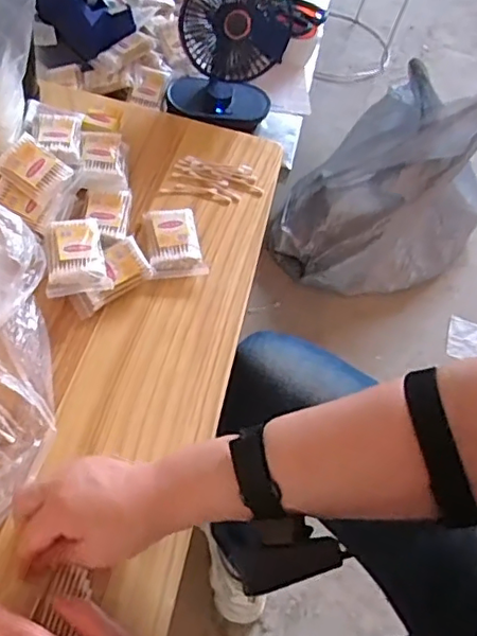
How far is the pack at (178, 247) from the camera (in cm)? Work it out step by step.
Endpoints: (174, 209), (174, 277)
Actual span ≈ 7.7 cm
Apparent span = 277 − 209 = 68 px
Focal length ≈ 600 px
Distance from the camera = focal length × actual span / apparent span = 600 × 7.7 / 68 = 67.9 cm
